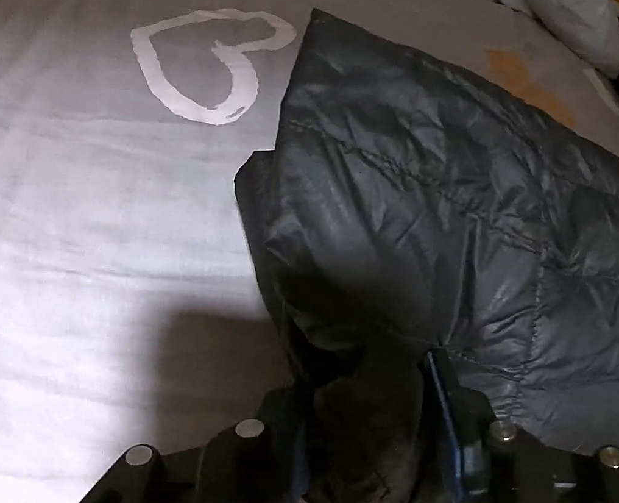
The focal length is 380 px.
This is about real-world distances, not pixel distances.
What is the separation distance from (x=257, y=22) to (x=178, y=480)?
0.291 m

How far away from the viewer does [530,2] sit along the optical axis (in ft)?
1.516

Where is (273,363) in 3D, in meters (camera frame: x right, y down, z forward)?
(-0.015, 0.045, 0.146)

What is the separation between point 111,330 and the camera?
13.2cm

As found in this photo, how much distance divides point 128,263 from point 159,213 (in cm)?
2.8

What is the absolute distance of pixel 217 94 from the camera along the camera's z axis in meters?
0.206

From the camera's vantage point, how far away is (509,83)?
326 mm

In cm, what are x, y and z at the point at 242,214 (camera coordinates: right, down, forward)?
(-3.1, -1.7, 16.9)

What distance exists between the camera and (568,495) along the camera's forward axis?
53 mm

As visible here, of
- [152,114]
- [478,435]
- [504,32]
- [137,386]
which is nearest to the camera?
[478,435]

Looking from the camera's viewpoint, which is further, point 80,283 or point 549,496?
point 80,283

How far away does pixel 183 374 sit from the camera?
13.3cm

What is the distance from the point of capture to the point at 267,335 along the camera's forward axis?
151mm

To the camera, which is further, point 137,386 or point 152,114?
point 152,114

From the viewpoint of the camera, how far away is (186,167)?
0.178 meters

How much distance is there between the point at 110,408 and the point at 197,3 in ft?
0.924

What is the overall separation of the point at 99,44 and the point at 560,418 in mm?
351
